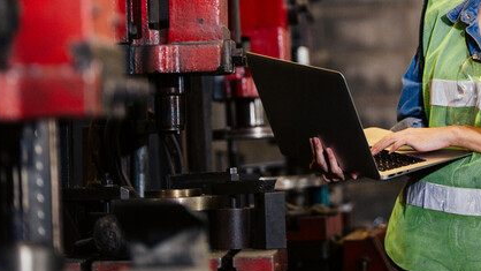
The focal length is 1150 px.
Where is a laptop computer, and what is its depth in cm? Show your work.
Location: (327, 120)
Opposite edges: (246, 62), (421, 168)
Apparent span = √((421 − 246)² + (168 − 62)²) = 205 px
Physical span ≈ 40.2 cm
Distance = focal length × physical span ÷ apparent span = 1150 × 40.2 ÷ 205 = 225.5 cm
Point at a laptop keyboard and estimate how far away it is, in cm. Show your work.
Location: (394, 160)
Opposite edges: (374, 160), (425, 160)
Apparent span = 425 − 374 = 51 px
Physical span ≈ 10.4 cm
Distance = focal length × physical span ÷ apparent span = 1150 × 10.4 ÷ 51 = 234.5 cm
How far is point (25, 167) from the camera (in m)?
1.508
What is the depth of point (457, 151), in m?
2.419
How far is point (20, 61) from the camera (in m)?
1.444
